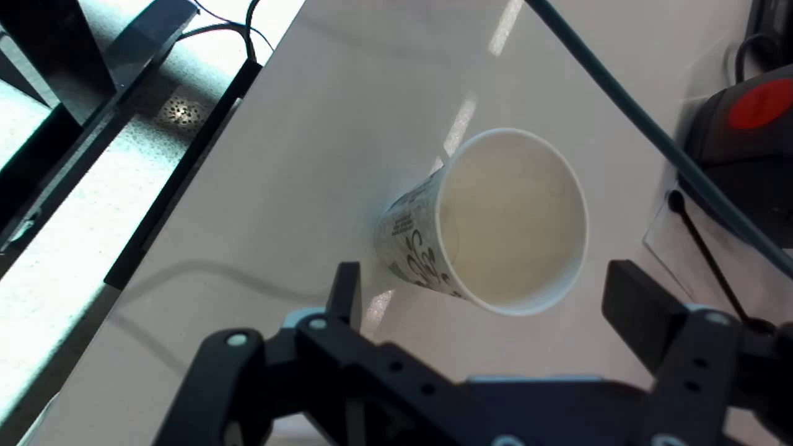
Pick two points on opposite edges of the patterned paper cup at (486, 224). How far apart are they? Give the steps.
Physical size ≈ 8.3 cm
Edges: (461, 297), (520, 130)
Size in the image = √((520 - 461)² + (297 - 130)²) = 177 px
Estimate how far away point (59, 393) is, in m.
0.230
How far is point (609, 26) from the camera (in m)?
0.419
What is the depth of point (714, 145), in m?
0.402
